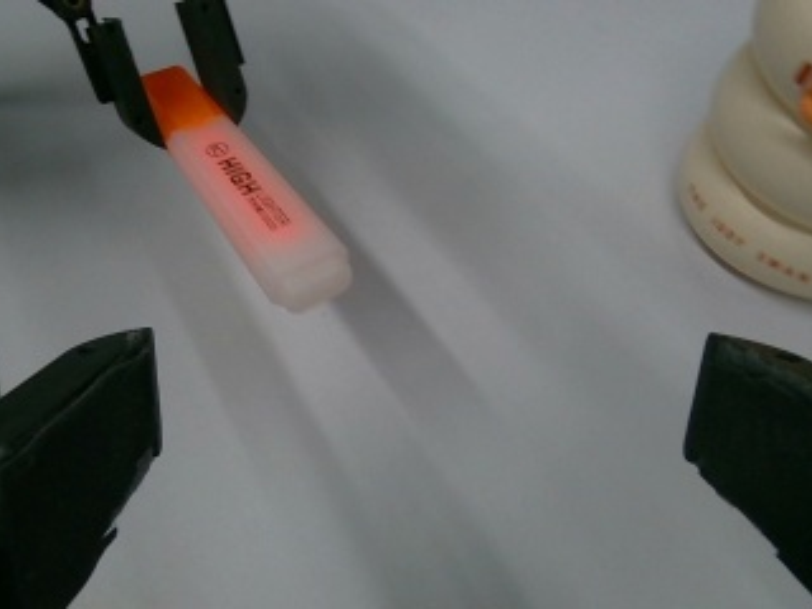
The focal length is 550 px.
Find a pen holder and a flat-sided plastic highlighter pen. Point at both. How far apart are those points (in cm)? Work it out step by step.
Pen holder: pixel (792, 161), depth ≈ 16.9 cm
Flat-sided plastic highlighter pen: pixel (293, 252), depth ≈ 15.1 cm
Difference across the image ≈ 15.5 cm
Depth difference = 16.9 − 15.1 = 1.8 cm
Straight-line distance = √(difference across the image² + depth difference²) = √(15.5² + 1.8²) = 15.6 cm
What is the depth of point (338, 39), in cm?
32.8
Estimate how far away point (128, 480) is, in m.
0.074
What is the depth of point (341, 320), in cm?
22.5
